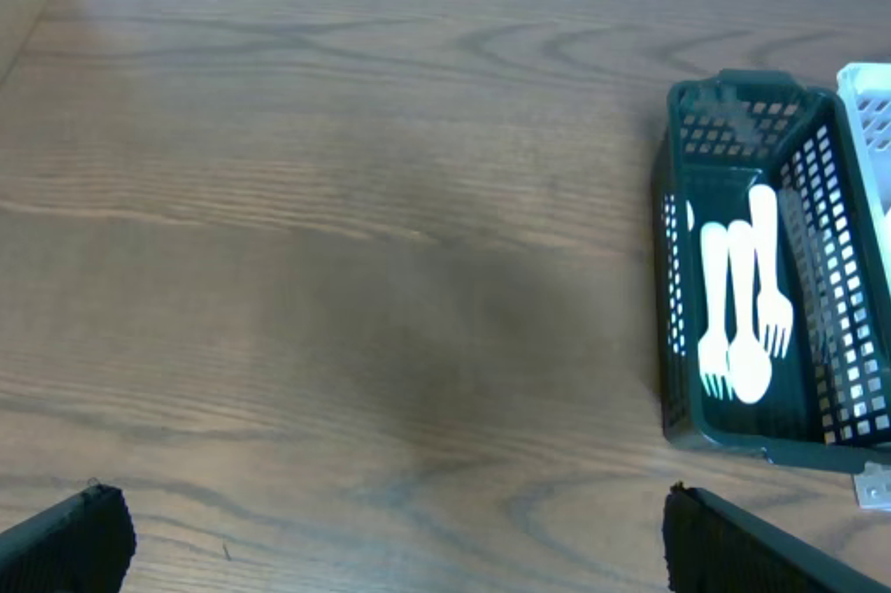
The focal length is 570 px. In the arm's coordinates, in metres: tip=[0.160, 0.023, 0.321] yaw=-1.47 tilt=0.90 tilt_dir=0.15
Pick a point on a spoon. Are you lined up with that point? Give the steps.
Spoon: at (749, 365)
Going straight down, the gripper lands at: (418, 570)
Error right in the image ≈ 0.253 m
Error up in the image ≈ 0.141 m
Image right, in the arm's axes = (cos(yaw), sin(yaw)) = (cos(-1.47), sin(-1.47)) = (0.101, -0.995)
Image up, in the arm's axes = (-sin(yaw), cos(yaw)) = (0.995, 0.101)
Move = error right · image right + error up · image up = 0.253 · (0.101, -0.995) + 0.141 · (0.995, 0.101) = (0.166, -0.237) m
Goal = tip + move = (0.160, 0.023) + (0.166, -0.237) = (0.326, -0.214) m
Length of the move = √(0.166² + (-0.237)²) = 0.289 m
Lined up (within 0.02 m)? 0.289 ≥ 0.02, so no
